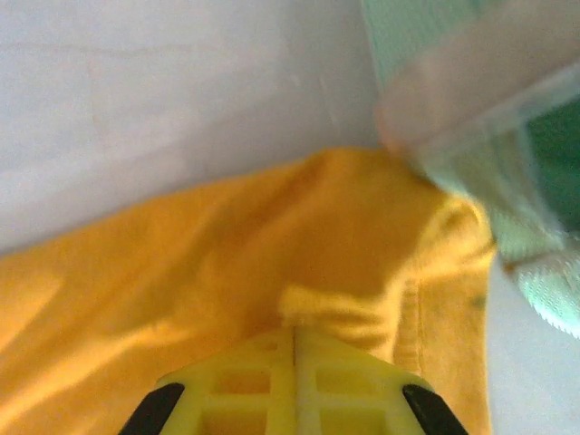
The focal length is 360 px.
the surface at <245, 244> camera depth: 0.093 m
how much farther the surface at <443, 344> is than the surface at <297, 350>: 0.024 m
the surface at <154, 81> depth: 0.083 m
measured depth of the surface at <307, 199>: 0.092 m
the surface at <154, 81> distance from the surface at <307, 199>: 0.046 m
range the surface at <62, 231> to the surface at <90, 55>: 0.043 m
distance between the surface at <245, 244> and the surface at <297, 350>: 0.030 m
